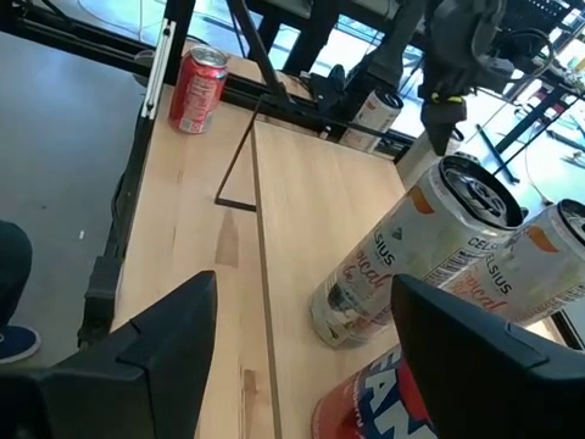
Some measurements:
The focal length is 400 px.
Input: Pulling the slim can @ (456, 217) toward the side edge of the photo it's closest to: right or left? Answer in JSON.
Output: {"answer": "right"}
Input: If you spun the picture half a turn, which of the slim can @ (456, 217) or the red can @ (204, 62) would sit higher in the frame? Answer in JSON.
Output: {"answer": "the slim can"}
Input: Sorting by position in the frame with the highest in the image listed first, which of the red can @ (204, 62) or the slim can @ (456, 217) comes first? Answer in JSON.
Output: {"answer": "the red can"}
Input: Sweeping across the picture rightward, which of the slim can @ (456, 217) or the red can @ (204, 62) gets touched last? Answer in JSON.
Output: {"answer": "the slim can"}
Input: Suppose the white can @ (380, 110) got nudged directly toward the red can @ (204, 62). Would it move to the right or left in the image? Answer in JSON.
Output: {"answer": "left"}
Input: For the red can @ (204, 62) and the slim can @ (456, 217) to be equally far from the camera by moving only the slim can @ (456, 217), should the slim can @ (456, 217) go away from the camera or toward the camera? Answer in JSON.
Output: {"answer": "away from the camera"}
